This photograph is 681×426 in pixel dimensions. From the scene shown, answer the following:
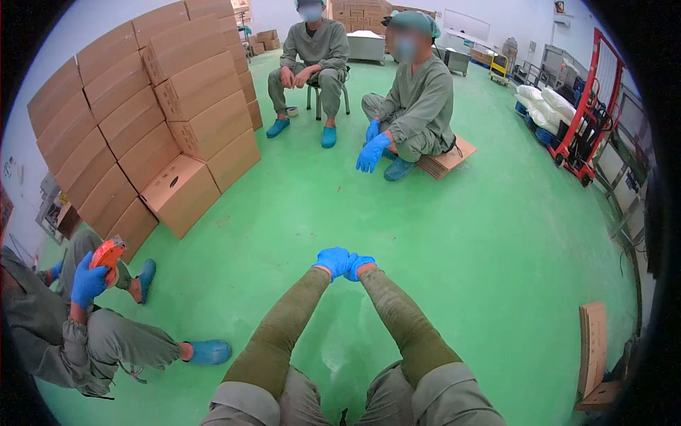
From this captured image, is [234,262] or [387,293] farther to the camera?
[234,262]

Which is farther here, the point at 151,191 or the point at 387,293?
the point at 151,191

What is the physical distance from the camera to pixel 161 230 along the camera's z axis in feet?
3.374

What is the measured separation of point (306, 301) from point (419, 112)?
820 millimetres

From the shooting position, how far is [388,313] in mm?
377

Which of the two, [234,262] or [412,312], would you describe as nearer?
[412,312]

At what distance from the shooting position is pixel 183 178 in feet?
3.071

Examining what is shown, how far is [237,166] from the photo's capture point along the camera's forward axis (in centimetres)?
119.4

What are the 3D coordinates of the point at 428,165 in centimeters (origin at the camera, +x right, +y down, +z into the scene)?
(58.5, -33.1, 114.5)

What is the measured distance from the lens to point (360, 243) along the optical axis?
99.3 centimetres

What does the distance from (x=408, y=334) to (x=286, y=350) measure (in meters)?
0.206

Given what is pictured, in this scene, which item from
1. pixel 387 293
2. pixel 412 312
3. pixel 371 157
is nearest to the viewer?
pixel 412 312

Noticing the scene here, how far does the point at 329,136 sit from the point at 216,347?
136.3 cm

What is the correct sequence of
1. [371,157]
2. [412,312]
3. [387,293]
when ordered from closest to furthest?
[412,312] < [387,293] < [371,157]

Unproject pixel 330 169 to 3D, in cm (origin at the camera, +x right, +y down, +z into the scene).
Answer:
(1.4, -31.1, 127.3)

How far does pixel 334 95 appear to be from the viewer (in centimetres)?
117.1

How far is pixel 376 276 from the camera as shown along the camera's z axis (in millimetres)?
488

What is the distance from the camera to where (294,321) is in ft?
1.152

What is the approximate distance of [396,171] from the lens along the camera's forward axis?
1157 mm

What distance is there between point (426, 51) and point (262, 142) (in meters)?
1.255

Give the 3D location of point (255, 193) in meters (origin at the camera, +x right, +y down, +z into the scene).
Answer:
(-0.412, -0.165, 1.177)

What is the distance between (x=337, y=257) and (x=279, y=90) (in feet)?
4.278

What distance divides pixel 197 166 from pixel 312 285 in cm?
93.7
